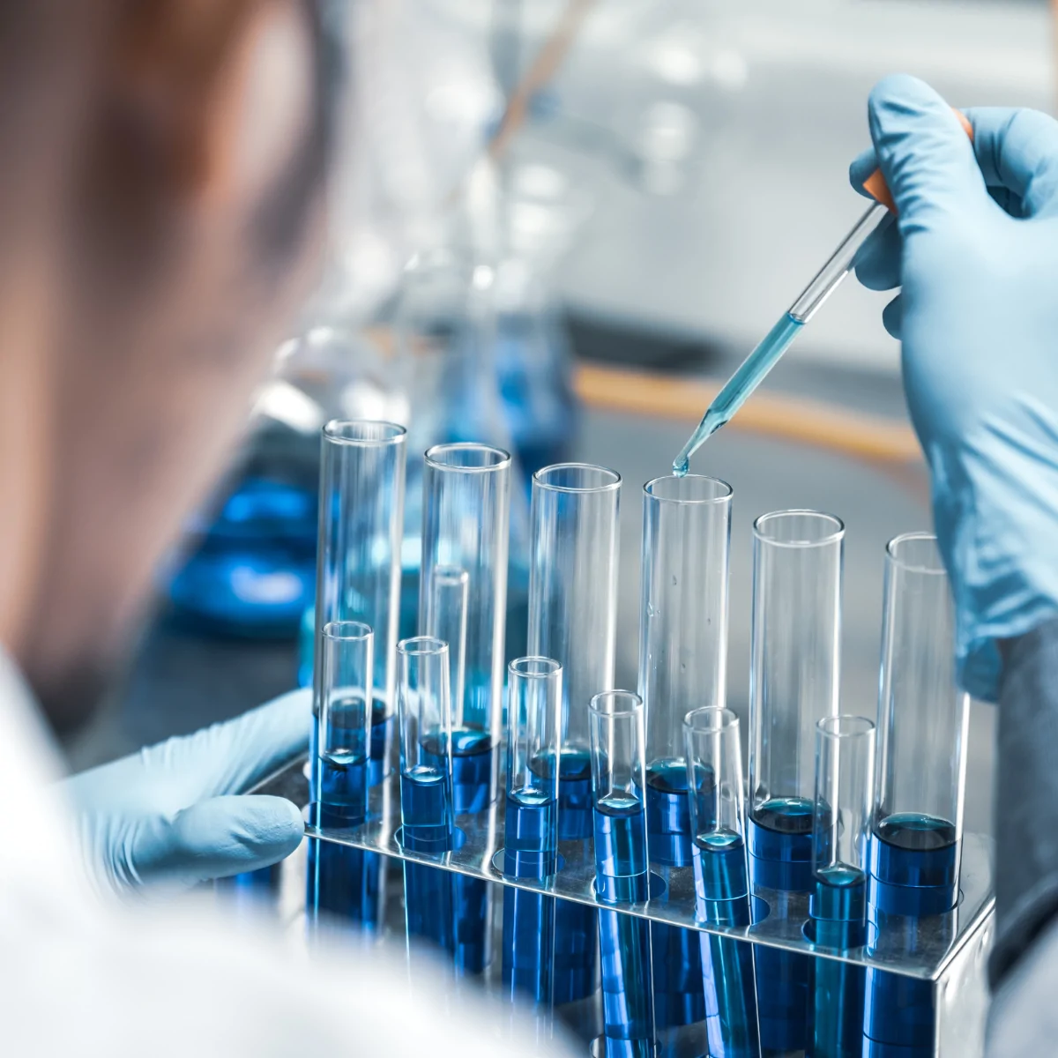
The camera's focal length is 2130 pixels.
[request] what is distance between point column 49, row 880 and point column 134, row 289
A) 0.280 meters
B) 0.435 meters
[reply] A
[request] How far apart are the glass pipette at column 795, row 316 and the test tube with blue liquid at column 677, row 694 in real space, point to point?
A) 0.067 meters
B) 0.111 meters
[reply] B
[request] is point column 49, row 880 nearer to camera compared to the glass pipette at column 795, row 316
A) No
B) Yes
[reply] B
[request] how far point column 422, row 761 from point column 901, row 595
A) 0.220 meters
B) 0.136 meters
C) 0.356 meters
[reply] B
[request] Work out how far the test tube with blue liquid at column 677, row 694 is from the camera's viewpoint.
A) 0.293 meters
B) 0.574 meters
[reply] B
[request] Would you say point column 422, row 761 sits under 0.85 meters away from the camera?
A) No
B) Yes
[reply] B
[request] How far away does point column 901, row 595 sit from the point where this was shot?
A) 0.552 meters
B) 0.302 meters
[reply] A
